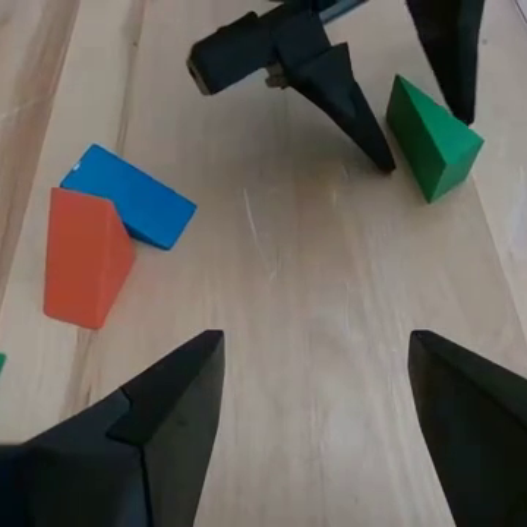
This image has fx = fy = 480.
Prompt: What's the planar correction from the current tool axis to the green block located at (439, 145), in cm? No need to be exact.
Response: Right: 7 centimeters, up: 3 centimeters.

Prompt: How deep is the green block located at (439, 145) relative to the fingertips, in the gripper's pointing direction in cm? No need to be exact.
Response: 13 centimeters.

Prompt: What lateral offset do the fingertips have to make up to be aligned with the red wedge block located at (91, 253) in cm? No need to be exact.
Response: Left: 9 centimeters.

